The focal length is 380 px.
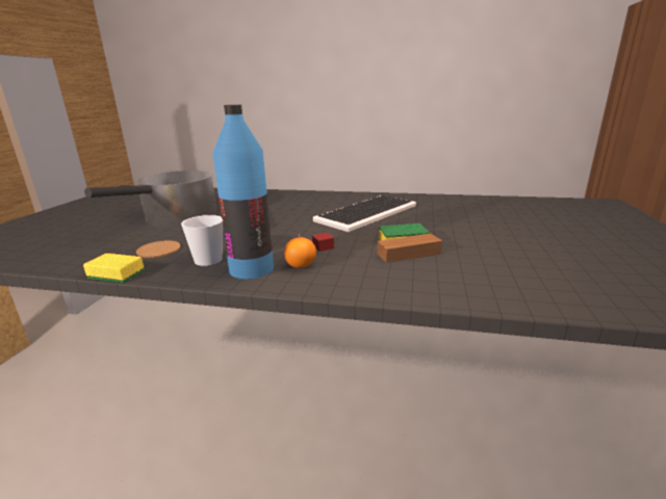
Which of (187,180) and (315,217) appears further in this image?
(187,180)

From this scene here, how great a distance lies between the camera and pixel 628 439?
1325mm

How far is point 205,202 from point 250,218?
429 mm

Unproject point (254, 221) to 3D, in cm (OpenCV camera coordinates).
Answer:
(-14.3, -5.0, 70.0)

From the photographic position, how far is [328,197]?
1288mm

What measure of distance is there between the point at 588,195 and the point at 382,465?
181.5cm

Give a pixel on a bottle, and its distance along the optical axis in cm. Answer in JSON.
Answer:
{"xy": [242, 198], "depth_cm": 67.7}

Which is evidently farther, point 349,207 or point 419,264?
point 349,207

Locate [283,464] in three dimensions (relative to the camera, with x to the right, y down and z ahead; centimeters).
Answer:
(-16.3, 70.8, 126.8)

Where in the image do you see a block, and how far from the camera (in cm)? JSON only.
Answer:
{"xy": [409, 247], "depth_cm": 79.1}

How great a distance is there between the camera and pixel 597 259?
779 millimetres

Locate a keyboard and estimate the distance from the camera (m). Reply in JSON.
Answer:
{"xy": [363, 213], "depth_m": 1.050}

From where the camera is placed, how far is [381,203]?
1.14 metres

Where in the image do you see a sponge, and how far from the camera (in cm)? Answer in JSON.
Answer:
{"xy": [113, 267], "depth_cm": 72.5}

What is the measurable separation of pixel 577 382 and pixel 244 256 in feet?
5.09

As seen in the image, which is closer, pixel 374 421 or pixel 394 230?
pixel 394 230

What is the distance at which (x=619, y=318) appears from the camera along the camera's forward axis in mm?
582

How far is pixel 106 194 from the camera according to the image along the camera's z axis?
87.8cm

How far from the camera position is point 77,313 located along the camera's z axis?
7.138ft

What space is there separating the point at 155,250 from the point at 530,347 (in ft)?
5.51

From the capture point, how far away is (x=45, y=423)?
57.11 inches
